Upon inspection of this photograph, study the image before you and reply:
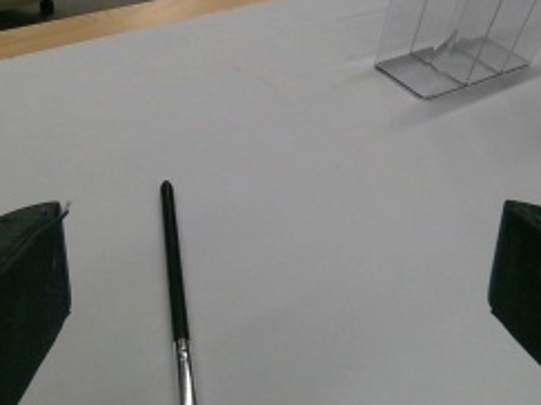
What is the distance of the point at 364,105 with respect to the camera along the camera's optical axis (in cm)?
35.2

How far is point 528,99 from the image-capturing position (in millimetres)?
377

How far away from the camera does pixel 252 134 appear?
0.316m

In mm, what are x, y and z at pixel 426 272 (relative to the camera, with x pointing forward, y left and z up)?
(249, -77, -35)

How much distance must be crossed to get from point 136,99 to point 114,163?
0.232 feet

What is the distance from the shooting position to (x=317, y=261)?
0.246 meters

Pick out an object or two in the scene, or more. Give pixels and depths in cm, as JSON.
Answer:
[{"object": "makeup brush", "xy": [174, 294], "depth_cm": 22.0}, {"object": "compartmented organizer", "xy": [473, 12], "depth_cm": 32.2}]

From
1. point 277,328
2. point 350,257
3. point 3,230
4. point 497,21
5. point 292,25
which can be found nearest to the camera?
point 3,230

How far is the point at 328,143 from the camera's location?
317 millimetres

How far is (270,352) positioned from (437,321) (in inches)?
3.13

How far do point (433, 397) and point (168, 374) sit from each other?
108 millimetres

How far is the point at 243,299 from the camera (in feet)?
0.741

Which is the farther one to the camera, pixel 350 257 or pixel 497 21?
pixel 497 21

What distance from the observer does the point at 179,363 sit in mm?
198

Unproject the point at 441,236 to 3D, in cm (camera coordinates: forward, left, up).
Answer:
(26.8, -9.1, -1.8)

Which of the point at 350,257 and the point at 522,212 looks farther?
the point at 350,257

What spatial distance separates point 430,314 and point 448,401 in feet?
0.134

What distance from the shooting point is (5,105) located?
31.4cm
